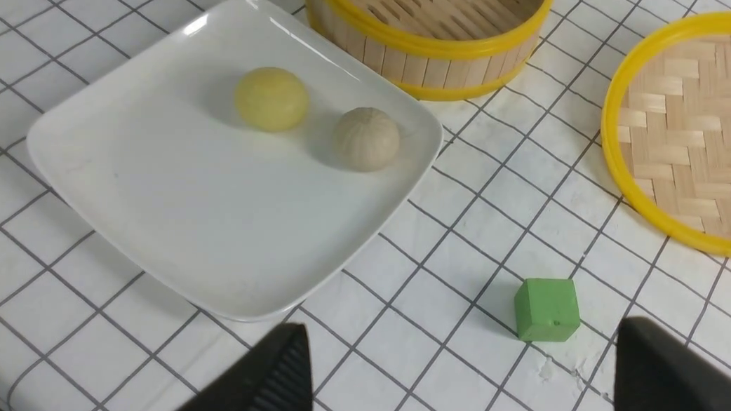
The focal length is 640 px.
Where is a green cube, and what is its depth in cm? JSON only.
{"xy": [548, 318], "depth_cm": 41.7}
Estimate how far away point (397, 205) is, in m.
0.466
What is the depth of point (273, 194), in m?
0.470
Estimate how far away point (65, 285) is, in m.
0.415
